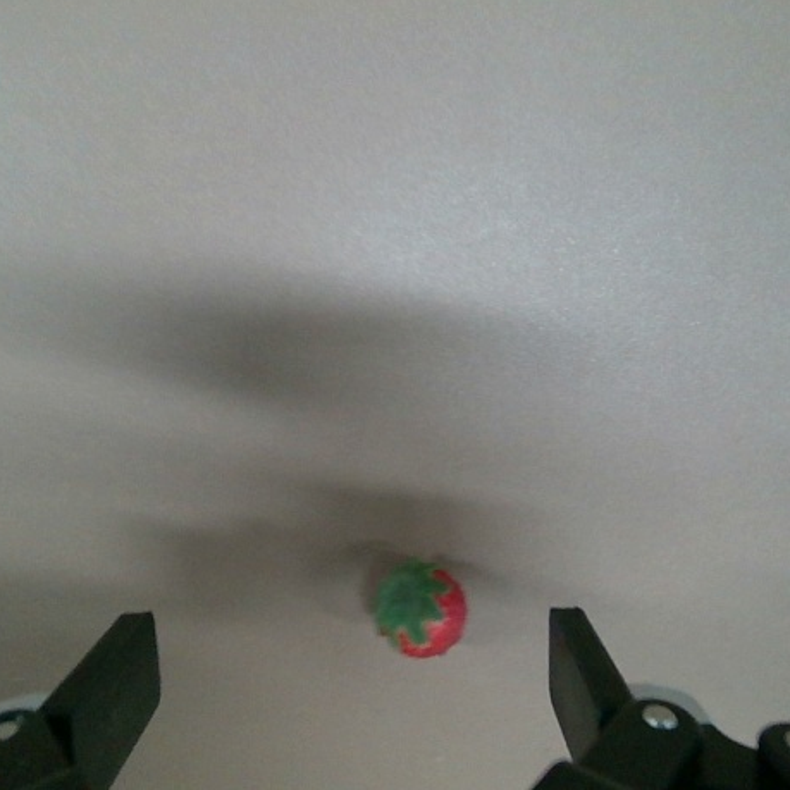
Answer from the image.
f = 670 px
What's the spacing between the jaw tips and the small red strawberry at x=419, y=599, in inches?
2.3 in
